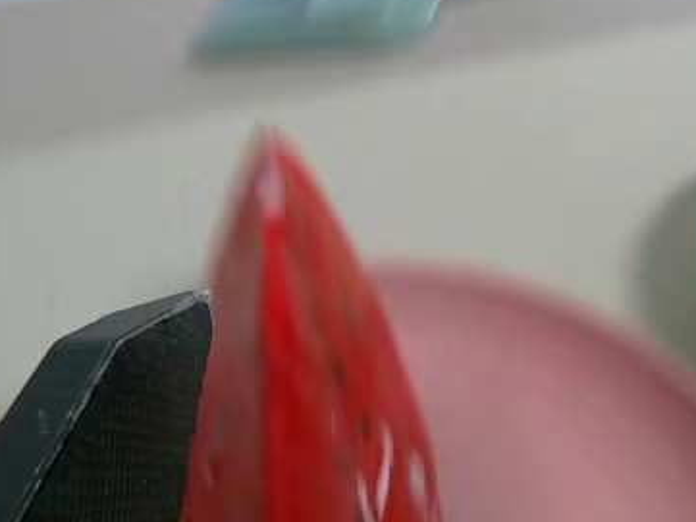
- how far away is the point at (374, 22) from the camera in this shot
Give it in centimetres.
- That's 40.0 cm.
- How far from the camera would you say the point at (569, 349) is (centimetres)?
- Roughly 22.1 cm from the viewpoint.
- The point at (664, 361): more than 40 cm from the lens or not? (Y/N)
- N.
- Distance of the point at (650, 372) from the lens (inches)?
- It's 8.2 in away.
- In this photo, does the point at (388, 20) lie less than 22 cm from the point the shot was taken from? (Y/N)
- N.
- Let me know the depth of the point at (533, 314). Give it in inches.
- 9.0 in.
